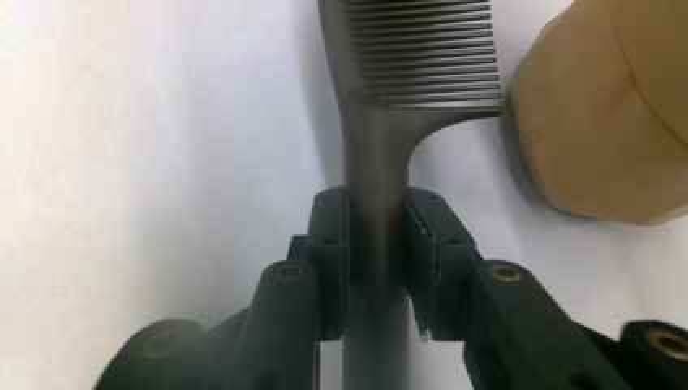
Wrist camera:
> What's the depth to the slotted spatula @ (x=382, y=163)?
The slotted spatula @ (x=382, y=163) lies at roughly 87 mm from the camera.
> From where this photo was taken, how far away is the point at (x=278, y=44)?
The range from the camera to the point at (x=278, y=44) is 155 mm.
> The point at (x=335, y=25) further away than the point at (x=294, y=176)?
No.
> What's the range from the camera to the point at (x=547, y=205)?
Along the camera's viewing axis, the point at (x=547, y=205) is 141 mm out.
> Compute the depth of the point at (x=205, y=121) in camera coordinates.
The distance from the camera to the point at (x=205, y=121) is 148 mm.
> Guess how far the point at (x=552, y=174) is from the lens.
The point at (x=552, y=174) is at a depth of 125 mm.
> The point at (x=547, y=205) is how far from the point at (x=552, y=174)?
A string stretched from the point at (x=552, y=174) to the point at (x=547, y=205) would measure 20 mm.
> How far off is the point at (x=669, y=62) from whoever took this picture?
Measured from the camera, the point at (x=669, y=62) is 78 mm away.
